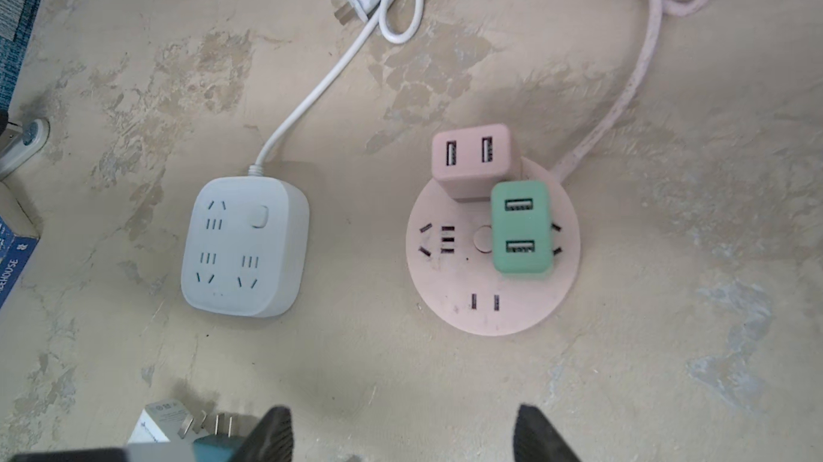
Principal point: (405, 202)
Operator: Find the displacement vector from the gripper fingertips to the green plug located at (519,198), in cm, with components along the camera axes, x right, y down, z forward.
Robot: 5.5, -5.3, 9.2
